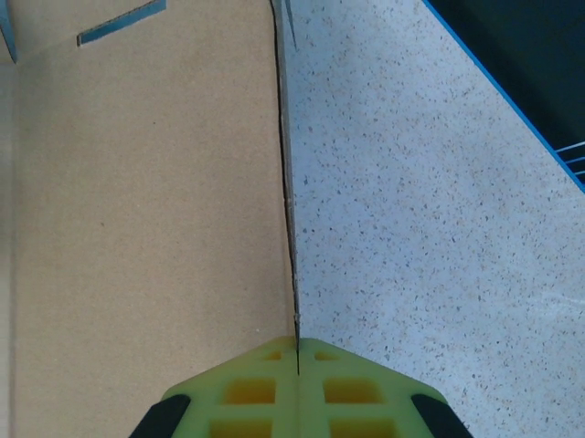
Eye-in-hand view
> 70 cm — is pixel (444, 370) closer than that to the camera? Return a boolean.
True
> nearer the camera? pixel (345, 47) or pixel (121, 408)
Pixel (121, 408).
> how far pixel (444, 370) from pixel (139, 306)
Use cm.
24.3 cm.
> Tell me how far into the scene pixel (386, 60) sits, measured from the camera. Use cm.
30.8 cm.
